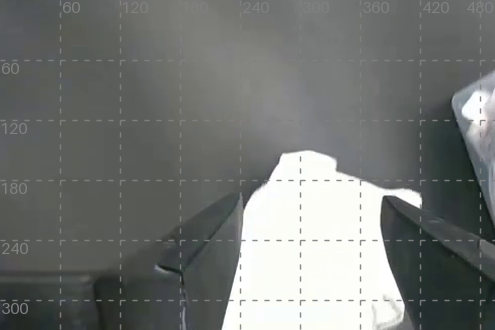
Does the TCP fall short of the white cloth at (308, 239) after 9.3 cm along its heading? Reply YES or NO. YES.
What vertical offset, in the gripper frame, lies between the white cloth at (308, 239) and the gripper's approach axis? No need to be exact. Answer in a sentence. Nudge it 13 cm down.
